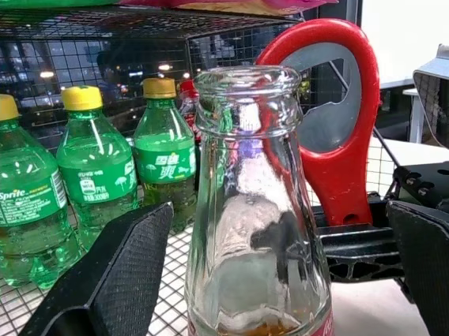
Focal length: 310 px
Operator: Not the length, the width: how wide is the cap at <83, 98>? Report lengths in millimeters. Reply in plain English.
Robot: The physical width of the cap at <83, 98> comes out to 19 millimeters.
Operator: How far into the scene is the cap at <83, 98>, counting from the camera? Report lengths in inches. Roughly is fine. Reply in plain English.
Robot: The cap at <83, 98> has a depth from the camera of 10 inches.
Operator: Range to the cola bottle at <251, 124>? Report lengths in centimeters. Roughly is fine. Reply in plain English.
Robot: The range from the camera to the cola bottle at <251, 124> is 9 centimeters.
